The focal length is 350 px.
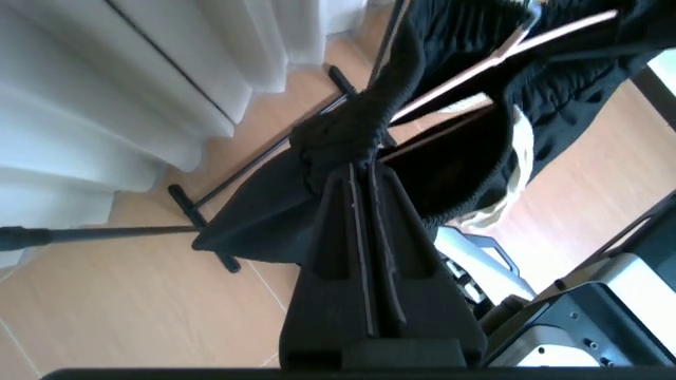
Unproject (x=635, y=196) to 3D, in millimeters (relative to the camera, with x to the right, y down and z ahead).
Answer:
(1120, 23, 1272)

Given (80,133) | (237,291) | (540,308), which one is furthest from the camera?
(237,291)

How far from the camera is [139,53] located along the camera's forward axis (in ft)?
2.414

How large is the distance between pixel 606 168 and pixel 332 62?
1.124 metres

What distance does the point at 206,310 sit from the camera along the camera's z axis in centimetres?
124.7

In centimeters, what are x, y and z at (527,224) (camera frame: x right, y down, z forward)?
(71.4, 12.5, 127.1)

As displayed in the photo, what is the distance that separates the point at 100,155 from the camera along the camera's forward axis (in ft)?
3.338

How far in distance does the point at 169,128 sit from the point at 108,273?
62.5cm

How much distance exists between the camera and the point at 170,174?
4.345ft

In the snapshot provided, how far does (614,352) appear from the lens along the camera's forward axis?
37.3 centimetres

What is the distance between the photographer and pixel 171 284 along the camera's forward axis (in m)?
1.264

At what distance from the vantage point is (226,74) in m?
1.048

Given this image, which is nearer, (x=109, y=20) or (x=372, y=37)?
(x=109, y=20)

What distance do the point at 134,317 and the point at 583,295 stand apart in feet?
4.514

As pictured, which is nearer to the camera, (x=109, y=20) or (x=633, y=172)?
(x=109, y=20)

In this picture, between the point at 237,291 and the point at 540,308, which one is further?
the point at 237,291

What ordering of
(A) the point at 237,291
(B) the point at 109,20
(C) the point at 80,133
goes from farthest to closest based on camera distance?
(A) the point at 237,291 → (C) the point at 80,133 → (B) the point at 109,20

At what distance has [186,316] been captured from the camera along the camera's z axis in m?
1.246

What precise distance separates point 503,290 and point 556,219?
0.535 meters

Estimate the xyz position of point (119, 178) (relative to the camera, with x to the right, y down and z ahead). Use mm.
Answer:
(-721, -40, 1146)

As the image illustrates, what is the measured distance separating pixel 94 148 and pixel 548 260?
1.541 m

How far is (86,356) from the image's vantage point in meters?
1.233

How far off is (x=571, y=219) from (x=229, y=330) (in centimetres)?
132.0
